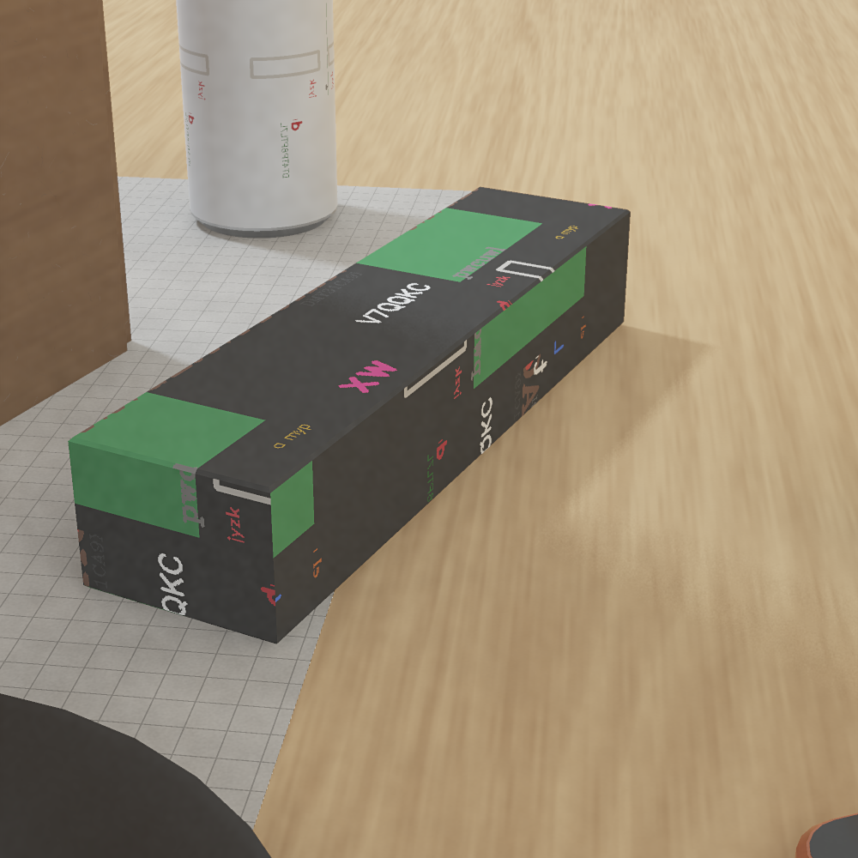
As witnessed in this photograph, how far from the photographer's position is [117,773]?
10.33 inches

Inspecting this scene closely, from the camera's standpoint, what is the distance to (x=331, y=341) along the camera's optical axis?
380mm

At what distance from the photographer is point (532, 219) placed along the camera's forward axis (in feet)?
1.519

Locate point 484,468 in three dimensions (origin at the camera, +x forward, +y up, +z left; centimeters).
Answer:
(40.2, -1.0, -1.4)

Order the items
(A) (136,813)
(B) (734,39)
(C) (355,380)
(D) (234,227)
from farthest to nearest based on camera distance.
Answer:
(B) (734,39), (D) (234,227), (C) (355,380), (A) (136,813)

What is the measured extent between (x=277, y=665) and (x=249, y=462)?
0.041m

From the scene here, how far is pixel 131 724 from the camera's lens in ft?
1.000

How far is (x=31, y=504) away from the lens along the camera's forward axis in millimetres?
384

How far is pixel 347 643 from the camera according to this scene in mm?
330

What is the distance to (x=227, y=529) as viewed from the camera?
0.322m

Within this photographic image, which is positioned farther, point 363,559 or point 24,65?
point 24,65

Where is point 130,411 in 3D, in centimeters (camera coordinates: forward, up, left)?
(34.5, 0.4, 6.4)

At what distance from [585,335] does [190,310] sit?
0.126 m

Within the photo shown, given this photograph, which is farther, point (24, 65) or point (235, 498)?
point (24, 65)

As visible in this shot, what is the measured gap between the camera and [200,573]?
33.1 centimetres

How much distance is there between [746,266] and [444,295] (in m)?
0.165

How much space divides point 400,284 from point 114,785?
18.7 cm

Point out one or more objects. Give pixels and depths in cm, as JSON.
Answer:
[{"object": "box", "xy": [343, 412], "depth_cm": 34.5}]
